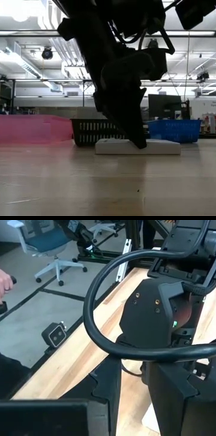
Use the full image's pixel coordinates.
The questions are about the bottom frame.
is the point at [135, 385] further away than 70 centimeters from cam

nope

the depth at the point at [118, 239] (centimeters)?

about 335.6 centimeters

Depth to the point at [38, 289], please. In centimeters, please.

about 259.6 centimeters

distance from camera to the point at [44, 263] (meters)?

about 3.215 meters

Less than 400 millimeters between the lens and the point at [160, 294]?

yep

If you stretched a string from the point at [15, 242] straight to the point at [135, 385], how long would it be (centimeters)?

about 474.5 centimeters

